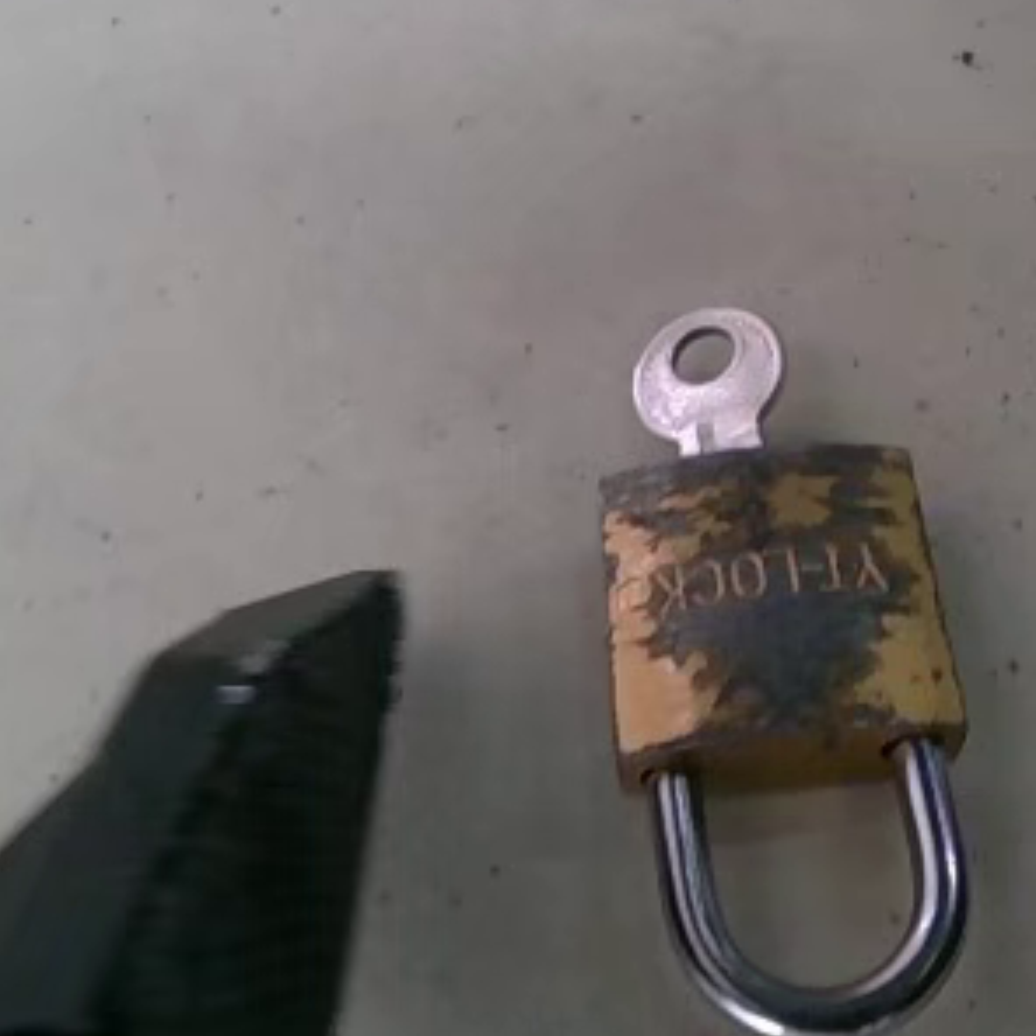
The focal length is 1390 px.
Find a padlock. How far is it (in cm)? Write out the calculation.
Position in the image: (775, 603)
Opposite edges: (615, 684), (954, 665)
Span in pixels = sqrt((954 - 615)^2 + (684 - 665)^2) = 340 px
Physical span ≈ 2.2 cm
Distance = focal length * physical span / span in pixels = 1390 * 2.2 / 340 = 9.0 cm
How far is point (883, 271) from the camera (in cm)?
12.0
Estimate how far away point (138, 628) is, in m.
0.107
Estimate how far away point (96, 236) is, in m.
0.128
